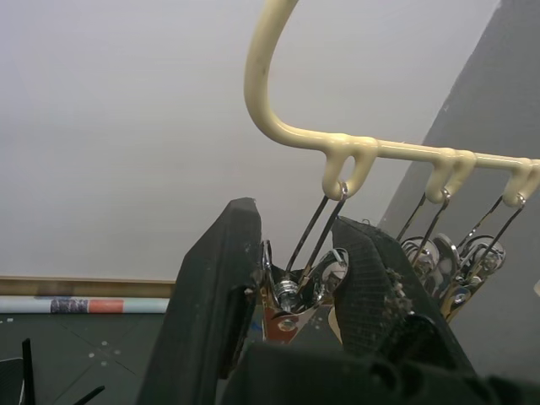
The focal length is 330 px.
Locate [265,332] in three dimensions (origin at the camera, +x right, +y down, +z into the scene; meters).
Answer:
(-0.001, 0.036, 0.091)

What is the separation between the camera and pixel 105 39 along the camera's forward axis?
527mm

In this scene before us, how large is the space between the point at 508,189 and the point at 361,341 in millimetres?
156

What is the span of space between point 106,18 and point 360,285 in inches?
23.63

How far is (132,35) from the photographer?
532 mm

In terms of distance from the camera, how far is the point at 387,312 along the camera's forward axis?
0.218ft

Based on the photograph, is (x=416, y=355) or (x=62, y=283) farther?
(x=62, y=283)

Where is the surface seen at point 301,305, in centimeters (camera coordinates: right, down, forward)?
(0.8, 2.6, 8.2)

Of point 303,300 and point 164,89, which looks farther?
point 164,89

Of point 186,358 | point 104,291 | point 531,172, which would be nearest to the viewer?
point 186,358

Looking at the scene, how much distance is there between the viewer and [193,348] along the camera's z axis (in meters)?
0.060

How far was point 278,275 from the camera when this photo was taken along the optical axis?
0.099 meters

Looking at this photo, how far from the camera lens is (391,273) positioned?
72mm

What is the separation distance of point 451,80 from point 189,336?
0.849 m

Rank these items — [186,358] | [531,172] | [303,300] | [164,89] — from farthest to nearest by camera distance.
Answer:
1. [164,89]
2. [531,172]
3. [303,300]
4. [186,358]

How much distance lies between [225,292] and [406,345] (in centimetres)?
3.7

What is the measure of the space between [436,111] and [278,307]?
82.2 cm

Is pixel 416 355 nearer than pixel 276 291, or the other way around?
pixel 416 355

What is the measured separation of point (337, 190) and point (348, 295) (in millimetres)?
47

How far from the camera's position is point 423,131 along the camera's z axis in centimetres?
78.6

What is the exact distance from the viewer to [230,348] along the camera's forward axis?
6.6cm

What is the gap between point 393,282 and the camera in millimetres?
70

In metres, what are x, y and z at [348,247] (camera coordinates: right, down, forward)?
(0.021, 0.012, 0.089)
